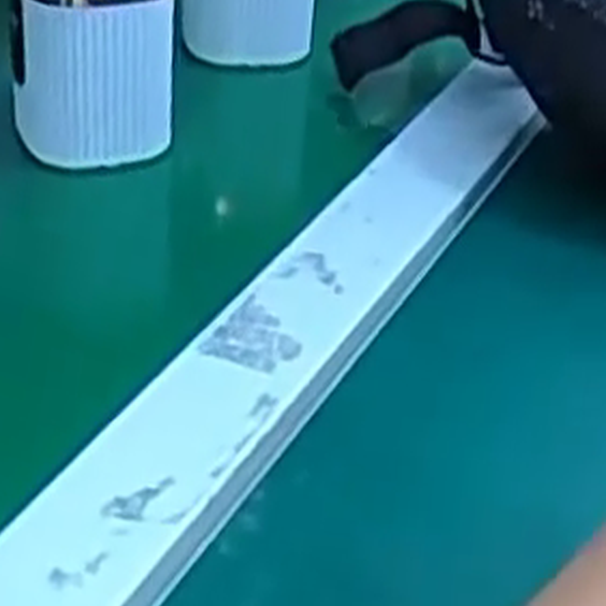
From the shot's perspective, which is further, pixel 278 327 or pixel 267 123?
pixel 267 123

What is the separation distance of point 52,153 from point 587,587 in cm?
29.1

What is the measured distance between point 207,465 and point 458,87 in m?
0.260

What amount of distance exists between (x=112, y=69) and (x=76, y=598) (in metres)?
0.225

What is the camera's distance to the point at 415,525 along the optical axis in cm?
44.1

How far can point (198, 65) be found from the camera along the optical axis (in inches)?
23.27

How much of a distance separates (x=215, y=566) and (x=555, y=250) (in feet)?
0.630

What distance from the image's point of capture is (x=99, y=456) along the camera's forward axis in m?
0.372

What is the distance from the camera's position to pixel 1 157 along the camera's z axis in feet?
1.720

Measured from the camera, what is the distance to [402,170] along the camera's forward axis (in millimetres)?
513

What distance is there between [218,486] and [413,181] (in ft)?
0.599

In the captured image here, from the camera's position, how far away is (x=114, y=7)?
0.476 meters

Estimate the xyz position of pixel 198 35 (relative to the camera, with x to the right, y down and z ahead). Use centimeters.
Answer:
(-4.3, -11.1, 58.4)

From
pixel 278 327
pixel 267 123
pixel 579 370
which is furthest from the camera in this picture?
pixel 267 123

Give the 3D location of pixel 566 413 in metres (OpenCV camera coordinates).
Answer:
(0.095, 0.040, 0.494)

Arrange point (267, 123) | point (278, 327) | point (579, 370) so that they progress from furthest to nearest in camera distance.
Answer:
point (267, 123)
point (579, 370)
point (278, 327)

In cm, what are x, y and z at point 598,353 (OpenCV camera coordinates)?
(10.5, 1.8, 49.0)

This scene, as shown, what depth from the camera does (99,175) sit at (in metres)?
0.515

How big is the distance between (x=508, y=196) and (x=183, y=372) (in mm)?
148

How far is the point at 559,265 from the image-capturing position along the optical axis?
480 millimetres

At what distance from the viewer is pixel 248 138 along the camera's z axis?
59.9 centimetres
